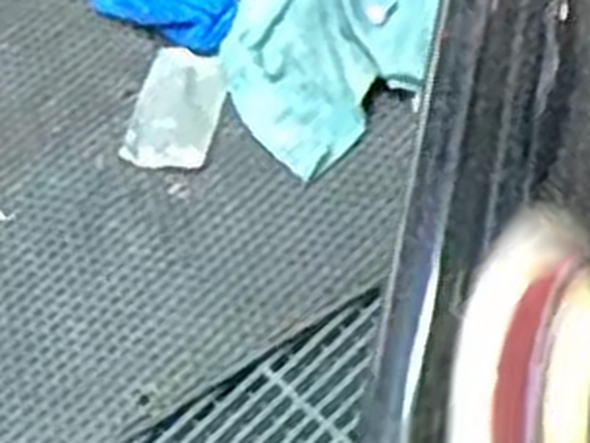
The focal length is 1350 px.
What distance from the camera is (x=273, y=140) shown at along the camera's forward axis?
3.363ft

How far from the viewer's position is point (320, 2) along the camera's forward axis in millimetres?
1061

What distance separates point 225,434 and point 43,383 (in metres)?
0.134

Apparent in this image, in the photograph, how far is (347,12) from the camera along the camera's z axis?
105.5 centimetres

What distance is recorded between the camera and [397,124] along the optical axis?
3.350 ft

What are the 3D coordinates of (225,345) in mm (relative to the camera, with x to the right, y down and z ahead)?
(-48, 86, 962)

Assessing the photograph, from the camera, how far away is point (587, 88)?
502 mm

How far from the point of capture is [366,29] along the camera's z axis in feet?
3.444

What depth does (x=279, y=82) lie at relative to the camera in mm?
1040

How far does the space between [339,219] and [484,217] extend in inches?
21.04

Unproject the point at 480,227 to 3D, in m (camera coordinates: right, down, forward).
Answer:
(0.064, 0.002, 0.460)

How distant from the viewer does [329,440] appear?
36.43 inches

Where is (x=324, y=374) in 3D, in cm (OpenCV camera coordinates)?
(2.1, 10.6, 94.6)

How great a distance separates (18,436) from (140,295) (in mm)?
126

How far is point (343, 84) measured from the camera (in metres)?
1.036

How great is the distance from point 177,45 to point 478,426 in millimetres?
731

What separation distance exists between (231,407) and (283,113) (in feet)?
0.757

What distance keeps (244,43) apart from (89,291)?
224 mm
